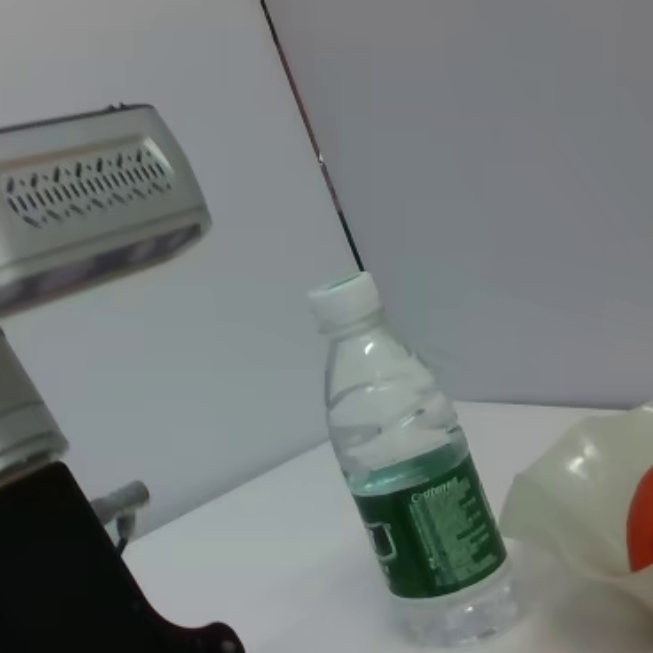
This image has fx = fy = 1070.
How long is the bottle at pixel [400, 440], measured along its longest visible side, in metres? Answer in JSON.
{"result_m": 0.18}
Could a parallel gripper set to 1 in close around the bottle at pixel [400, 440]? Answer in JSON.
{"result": false}
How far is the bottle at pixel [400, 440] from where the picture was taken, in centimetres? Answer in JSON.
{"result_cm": 49}
